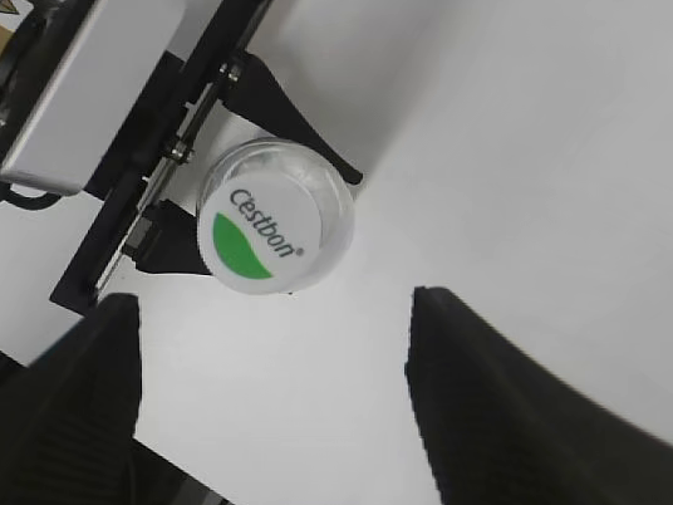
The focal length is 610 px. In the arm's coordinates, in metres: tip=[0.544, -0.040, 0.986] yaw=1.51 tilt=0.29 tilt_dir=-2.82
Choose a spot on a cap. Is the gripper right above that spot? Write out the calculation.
Cap: at (269, 234)
Where the gripper would land: (285, 299)
Gap right in the picture ≈ -0.003 m
Gap up in the picture ≈ 0.016 m
Picture right, in the arm's axes = (cos(yaw), sin(yaw)) = (cos(1.51), sin(1.51)) = (0.061, 0.998)
Picture up, in the arm's axes = (-sin(yaw), cos(yaw)) = (-0.998, 0.061)
Move = gap right * picture right + gap up * picture up = -0.003 * (0.061, 0.998) + 0.016 * (-0.998, 0.061) = (-0.016, -0.002) m
Target = tip + move = (0.544, -0.040) + (-0.016, -0.002) = (0.528, -0.042) m
Length of the move = sqrt((-0.016)^2 + (-0.002)^2) = 0.016 m
Lined up (within 0.02 m)? 0.016 < 0.02, so yes
